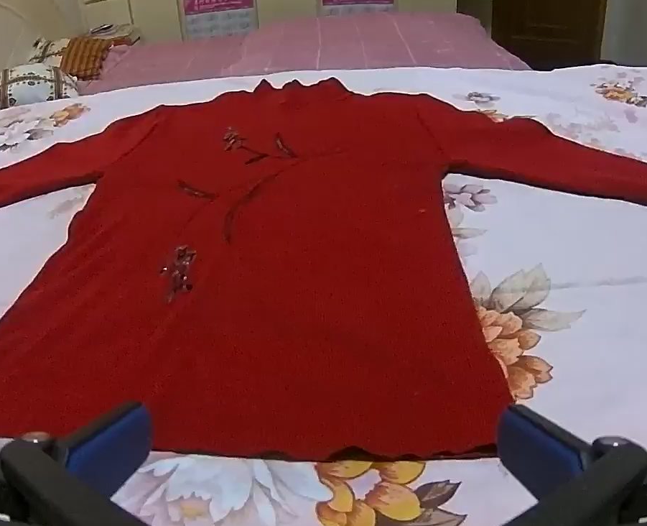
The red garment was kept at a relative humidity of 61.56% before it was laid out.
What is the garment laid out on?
A bed with a floral sheet
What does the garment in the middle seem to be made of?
Knitted fabric
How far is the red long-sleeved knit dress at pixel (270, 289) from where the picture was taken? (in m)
0.376 metres.
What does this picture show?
A red long-sleeved knit top with dark floral decoration is spread out on a white flower-patterned sheet, with two gripper fingers at the bottom and a pink-covered surface behind.
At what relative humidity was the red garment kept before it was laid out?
61.56%
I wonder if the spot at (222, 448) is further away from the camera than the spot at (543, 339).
No.
